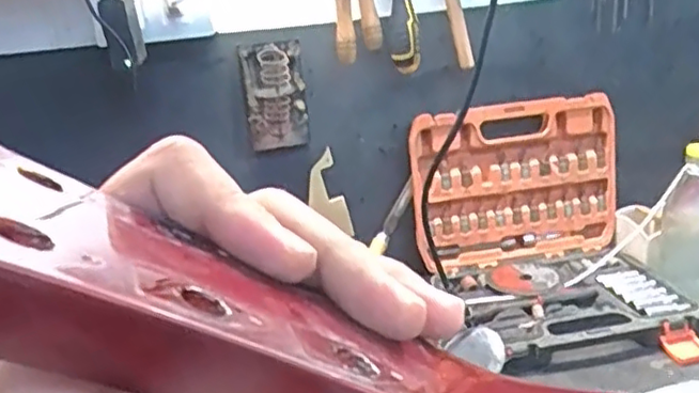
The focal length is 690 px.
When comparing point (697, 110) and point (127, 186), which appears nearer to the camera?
point (127, 186)

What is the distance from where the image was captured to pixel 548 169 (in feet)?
2.753

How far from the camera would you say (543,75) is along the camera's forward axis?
0.838 m

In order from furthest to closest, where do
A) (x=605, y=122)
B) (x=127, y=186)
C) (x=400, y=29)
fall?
1. (x=605, y=122)
2. (x=400, y=29)
3. (x=127, y=186)

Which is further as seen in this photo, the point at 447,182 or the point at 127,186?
the point at 447,182

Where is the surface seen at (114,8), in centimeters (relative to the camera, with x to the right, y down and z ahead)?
(-22.2, -17.8, 65.1)

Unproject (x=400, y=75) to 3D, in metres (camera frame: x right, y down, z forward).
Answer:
(0.058, -0.139, 0.790)

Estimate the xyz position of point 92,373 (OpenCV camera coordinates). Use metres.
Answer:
(-0.043, 0.030, 0.116)

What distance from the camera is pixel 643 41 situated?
0.834m

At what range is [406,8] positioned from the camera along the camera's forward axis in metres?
0.737

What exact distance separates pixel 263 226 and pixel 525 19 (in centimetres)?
69.4

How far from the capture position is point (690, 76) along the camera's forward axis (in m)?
0.867

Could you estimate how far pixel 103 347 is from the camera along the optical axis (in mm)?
114

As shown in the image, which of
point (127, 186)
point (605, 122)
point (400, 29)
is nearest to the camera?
point (127, 186)

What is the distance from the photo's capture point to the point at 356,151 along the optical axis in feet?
2.664

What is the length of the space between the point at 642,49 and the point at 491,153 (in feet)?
0.750

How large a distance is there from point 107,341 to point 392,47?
0.674 meters

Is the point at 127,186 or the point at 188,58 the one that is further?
the point at 188,58

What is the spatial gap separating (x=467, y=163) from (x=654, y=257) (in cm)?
24.6

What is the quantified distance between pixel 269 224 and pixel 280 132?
0.606 meters

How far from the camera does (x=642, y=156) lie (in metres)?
0.917

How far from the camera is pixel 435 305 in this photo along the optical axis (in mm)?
186

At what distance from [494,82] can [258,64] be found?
0.286m
